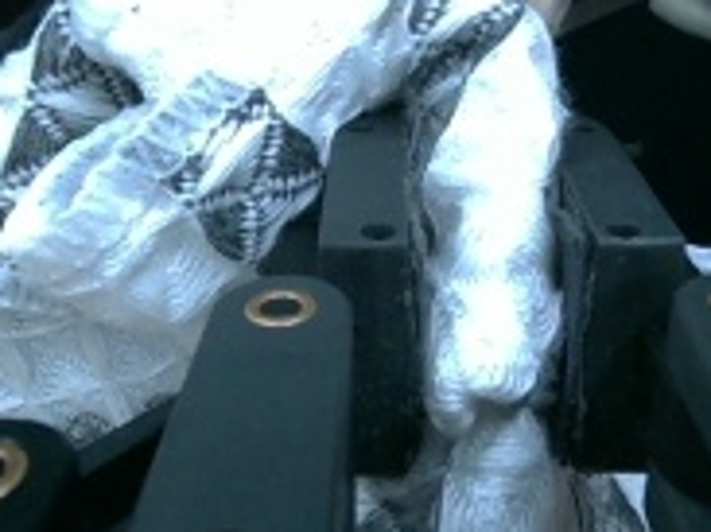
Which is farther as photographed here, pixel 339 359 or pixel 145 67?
pixel 145 67

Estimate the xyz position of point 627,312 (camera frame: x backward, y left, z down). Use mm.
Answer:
(-79, -26, 4)

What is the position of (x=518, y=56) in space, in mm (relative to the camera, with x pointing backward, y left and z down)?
(-93, -18, -24)

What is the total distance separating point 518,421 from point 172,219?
0.041m

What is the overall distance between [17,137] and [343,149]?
0.037m

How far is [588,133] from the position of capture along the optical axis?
0.326 feet

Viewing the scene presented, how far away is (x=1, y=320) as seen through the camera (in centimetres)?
9.7

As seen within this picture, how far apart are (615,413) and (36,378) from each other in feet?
0.214

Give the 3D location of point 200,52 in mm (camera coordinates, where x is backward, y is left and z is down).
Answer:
(-91, 17, -23)

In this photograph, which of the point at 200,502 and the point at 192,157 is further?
the point at 192,157

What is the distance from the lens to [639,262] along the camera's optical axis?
0.254ft

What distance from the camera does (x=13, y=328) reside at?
0.098 metres

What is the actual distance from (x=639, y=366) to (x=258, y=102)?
4.7 centimetres

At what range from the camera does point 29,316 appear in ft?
0.318

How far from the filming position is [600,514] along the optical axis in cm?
8.7

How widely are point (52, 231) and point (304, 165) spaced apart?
27 mm

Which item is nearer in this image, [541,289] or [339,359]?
[339,359]

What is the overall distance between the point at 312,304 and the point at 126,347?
0.120 feet

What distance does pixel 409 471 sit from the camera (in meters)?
0.085

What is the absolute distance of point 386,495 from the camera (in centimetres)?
8.7

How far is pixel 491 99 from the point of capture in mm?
92
